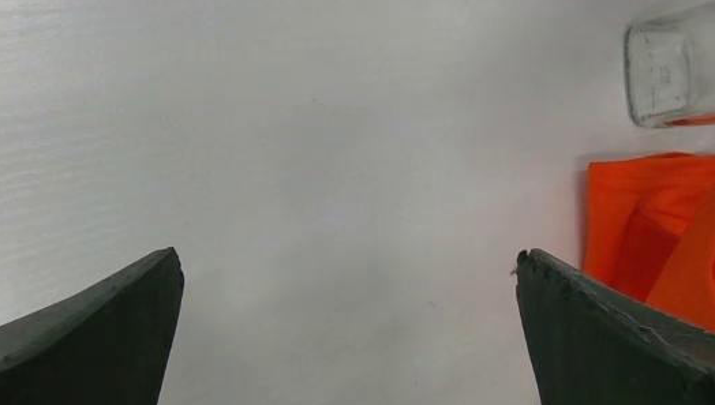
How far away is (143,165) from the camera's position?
191mm

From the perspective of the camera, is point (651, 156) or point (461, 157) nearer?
point (461, 157)

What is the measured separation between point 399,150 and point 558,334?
0.415 feet

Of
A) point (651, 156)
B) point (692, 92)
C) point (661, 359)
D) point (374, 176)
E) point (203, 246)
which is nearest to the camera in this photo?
point (661, 359)

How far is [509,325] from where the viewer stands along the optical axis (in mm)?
263

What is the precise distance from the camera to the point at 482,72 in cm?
25.1

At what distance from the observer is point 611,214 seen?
269 mm

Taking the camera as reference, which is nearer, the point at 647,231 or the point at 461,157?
the point at 461,157

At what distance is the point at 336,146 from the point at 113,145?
78 mm

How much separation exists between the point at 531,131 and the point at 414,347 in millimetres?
109

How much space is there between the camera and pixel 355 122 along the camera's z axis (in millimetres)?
225

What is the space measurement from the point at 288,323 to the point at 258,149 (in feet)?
0.211

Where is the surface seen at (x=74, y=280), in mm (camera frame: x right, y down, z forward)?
(-88, 24, 183)

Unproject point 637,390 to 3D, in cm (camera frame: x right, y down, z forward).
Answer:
(4.1, 2.8, 8.6)

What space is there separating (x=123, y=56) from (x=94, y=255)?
0.064m

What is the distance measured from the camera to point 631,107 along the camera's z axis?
294 mm

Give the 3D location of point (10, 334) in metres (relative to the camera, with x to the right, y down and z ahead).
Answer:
(-0.054, 0.021, 0.091)

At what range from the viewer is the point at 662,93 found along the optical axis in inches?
11.62

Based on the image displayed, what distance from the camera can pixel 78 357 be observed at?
0.093 m

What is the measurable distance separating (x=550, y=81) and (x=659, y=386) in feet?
0.690

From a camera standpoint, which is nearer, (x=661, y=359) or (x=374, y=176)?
(x=661, y=359)

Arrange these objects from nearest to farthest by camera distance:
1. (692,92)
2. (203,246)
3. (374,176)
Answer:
(203,246) < (374,176) < (692,92)

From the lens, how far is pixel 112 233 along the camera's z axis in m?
0.188
